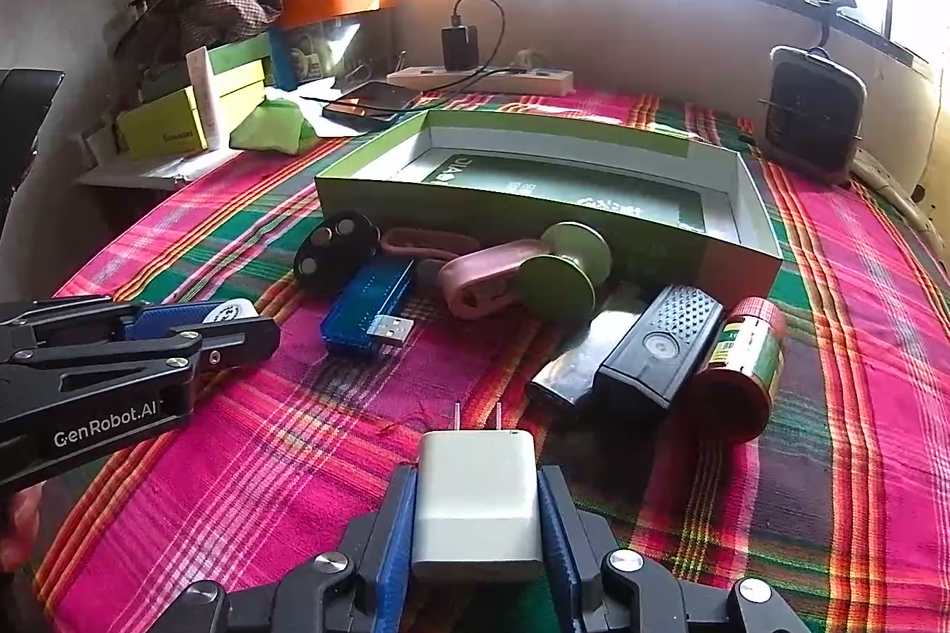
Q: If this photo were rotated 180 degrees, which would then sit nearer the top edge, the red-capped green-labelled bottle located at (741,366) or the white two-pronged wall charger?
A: The white two-pronged wall charger.
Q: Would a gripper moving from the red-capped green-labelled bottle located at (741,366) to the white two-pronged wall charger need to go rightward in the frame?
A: No.
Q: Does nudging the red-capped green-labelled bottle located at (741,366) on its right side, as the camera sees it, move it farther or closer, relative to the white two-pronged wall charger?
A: Closer.
